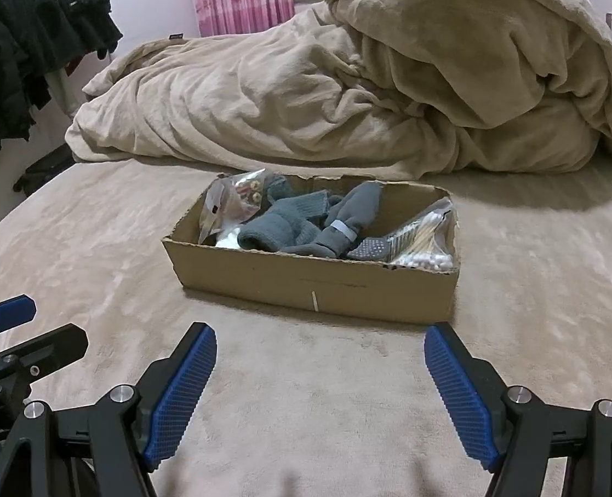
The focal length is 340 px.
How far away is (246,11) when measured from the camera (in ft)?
7.63

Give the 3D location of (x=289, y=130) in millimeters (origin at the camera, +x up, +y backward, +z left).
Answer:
(173, -475, 25)

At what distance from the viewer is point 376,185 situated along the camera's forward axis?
30.8 centimetres

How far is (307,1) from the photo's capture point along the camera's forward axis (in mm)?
2322

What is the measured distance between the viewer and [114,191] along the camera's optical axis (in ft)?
1.83

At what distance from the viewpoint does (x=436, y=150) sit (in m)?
0.44

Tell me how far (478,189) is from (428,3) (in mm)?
260

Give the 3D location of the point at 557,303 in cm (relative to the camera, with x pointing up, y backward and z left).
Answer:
(-5.5, -25.3, -23.7)

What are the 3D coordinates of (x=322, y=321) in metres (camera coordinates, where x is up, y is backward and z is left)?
(-0.063, -0.288, -0.014)

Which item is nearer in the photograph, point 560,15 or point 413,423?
point 413,423

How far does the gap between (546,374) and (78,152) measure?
1.04 m

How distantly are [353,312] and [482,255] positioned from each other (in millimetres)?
160

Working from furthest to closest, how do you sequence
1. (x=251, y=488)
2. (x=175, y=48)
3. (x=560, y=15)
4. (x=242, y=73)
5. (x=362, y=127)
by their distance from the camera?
(x=175, y=48) → (x=242, y=73) → (x=362, y=127) → (x=560, y=15) → (x=251, y=488)

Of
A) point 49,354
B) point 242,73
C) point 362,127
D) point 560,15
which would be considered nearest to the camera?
point 49,354

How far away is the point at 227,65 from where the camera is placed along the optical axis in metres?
0.54

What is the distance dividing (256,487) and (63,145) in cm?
208.3

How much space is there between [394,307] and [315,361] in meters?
0.08

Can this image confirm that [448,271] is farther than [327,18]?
No

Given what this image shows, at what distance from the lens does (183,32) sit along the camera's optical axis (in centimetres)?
240.9

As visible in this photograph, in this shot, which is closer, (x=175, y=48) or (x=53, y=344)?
(x=53, y=344)

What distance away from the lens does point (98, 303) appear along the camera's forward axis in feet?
1.07

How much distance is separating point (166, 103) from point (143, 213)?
9.65 inches

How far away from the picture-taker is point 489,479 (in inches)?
6.27
